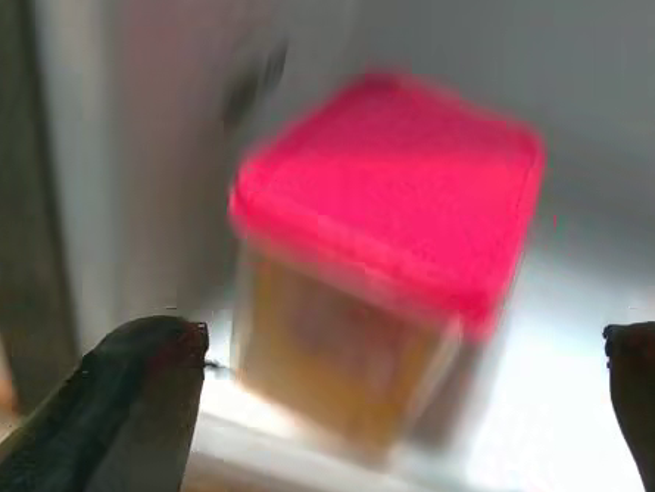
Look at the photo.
From the camera, how far is the pink lid seen at (387, 214)? Give it in inches.
5.3
From the camera, how far is pixel (230, 455)? Give it in inches.
6.0
From the camera, how far is pixel (49, 152)? Give it in inches.
5.2
From the camera, how far is pixel (309, 161)? Give it in inches.
5.7
From the camera, how far is pixel (292, 478)? Give it in inches.
6.0
From the camera, how far is pixel (508, 349)? Give it in inches.
6.9
The pink lid seen at (387, 214) is how far from pixel (230, 455)? Give it in inches.
2.9
